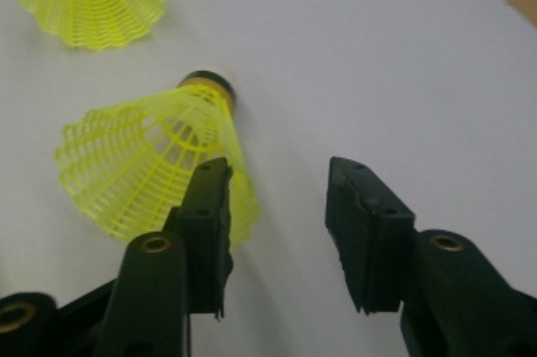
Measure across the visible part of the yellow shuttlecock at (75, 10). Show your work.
Real span ≈ 6.0 cm
Edges: (28, 10), (163, 10)
Span in the image = 163 - 28 = 135 px
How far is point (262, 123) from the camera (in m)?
0.171
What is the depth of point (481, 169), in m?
0.186
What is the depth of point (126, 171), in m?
0.129
